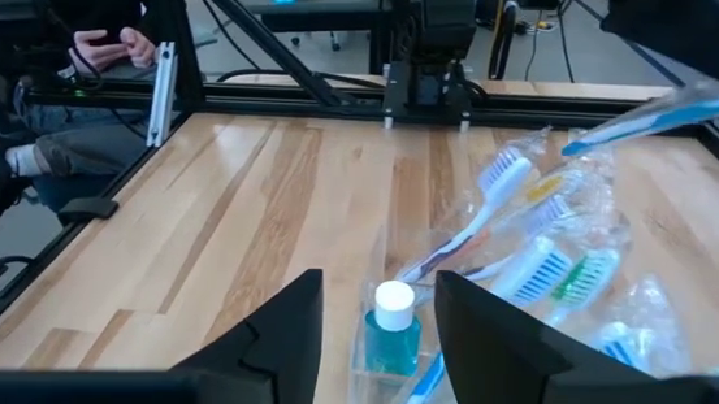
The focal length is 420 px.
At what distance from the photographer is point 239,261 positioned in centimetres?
39.1

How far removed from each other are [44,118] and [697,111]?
129.7 cm

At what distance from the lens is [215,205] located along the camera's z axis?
457mm

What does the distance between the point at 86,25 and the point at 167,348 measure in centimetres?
102.9

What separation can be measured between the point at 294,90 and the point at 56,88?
0.380 meters

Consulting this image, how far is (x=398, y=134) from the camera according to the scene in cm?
58.8

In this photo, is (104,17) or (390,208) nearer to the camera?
(390,208)

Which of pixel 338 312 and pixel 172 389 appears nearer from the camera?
pixel 172 389

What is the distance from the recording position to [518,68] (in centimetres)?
282.1

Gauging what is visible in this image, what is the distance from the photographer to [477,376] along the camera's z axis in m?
0.078

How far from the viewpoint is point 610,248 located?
164mm

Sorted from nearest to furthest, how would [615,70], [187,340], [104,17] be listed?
[187,340] → [104,17] → [615,70]

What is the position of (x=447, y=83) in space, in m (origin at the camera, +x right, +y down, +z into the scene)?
(0.121, -0.162, 0.591)

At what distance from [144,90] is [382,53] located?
0.523 metres

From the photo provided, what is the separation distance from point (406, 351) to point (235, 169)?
0.345 meters

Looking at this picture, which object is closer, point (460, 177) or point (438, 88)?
point (460, 177)

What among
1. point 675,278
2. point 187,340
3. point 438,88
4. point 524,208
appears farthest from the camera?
point 438,88

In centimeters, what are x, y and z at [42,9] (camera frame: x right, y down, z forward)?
(-45.5, -27.6, 58.8)

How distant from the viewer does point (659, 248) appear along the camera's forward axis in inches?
16.21

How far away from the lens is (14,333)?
321 millimetres

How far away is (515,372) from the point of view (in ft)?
0.214

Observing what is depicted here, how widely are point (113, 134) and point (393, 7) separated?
2.441 ft

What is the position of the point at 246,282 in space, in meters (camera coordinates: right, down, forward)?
(-0.101, 0.072, 0.371)
